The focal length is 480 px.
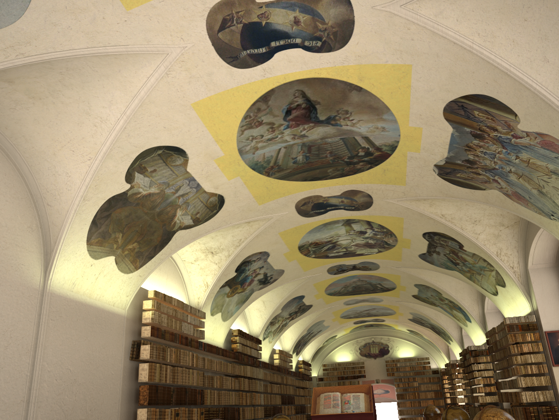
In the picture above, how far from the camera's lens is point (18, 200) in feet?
31.0

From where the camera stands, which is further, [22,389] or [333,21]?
[22,389]

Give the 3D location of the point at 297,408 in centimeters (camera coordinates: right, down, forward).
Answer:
(112, 1187, 3044)

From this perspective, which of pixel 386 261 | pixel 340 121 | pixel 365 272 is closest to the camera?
pixel 340 121

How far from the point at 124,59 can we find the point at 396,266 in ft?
53.4

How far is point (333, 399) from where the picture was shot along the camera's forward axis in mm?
10054

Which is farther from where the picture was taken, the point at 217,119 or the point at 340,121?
the point at 340,121

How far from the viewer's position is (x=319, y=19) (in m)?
7.93

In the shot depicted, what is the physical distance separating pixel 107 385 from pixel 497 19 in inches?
431

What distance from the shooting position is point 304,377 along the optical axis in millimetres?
34752

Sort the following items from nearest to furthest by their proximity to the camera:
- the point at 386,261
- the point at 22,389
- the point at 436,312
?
1. the point at 22,389
2. the point at 386,261
3. the point at 436,312

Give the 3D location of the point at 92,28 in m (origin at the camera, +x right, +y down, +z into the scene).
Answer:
(-2.80, -2.86, 7.24)

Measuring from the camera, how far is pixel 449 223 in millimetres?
15064

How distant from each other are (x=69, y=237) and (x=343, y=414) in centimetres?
665

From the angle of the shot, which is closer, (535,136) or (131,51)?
(131,51)

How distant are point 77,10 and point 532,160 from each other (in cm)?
865

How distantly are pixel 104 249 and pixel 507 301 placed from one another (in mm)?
13462

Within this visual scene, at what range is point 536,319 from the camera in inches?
580

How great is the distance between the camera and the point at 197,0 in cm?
738

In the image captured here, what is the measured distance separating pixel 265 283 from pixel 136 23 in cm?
1419

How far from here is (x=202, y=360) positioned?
1605 cm

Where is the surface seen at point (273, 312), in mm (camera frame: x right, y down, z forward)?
(-286, 4619, 24122)

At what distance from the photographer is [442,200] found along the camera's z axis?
14.1 m
